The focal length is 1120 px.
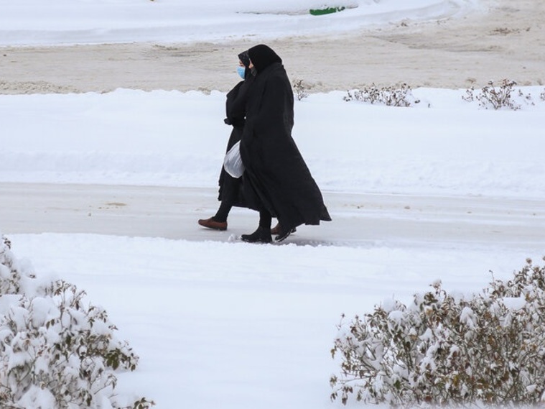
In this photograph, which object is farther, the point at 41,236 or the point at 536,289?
the point at 41,236

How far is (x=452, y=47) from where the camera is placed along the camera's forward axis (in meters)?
27.5

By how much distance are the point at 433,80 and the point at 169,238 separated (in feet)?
44.3

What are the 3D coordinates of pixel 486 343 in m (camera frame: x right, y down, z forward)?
(0.87, 0.56, 4.50)

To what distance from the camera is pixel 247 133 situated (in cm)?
875

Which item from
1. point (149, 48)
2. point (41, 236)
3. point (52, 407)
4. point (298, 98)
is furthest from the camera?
point (149, 48)

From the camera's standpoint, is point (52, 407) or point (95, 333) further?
point (95, 333)

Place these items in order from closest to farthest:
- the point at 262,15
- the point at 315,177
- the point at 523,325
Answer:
the point at 523,325, the point at 315,177, the point at 262,15

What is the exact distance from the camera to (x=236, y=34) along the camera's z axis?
98.3ft

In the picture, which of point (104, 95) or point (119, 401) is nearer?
point (119, 401)

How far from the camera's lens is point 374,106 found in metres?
17.1

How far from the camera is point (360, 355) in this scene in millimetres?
4613

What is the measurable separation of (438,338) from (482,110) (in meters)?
12.6

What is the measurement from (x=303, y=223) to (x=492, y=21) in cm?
2438

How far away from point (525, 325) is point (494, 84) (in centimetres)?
1687

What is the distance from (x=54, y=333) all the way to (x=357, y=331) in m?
1.27

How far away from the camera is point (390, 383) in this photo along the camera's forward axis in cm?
447

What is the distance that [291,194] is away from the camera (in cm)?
868

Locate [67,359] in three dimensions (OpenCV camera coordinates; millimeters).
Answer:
(-748, 563, 4124)

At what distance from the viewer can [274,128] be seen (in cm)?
872

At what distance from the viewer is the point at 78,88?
21.0m

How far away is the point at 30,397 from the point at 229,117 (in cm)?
533

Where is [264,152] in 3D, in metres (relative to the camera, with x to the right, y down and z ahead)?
(-0.06, -0.40, 8.73)
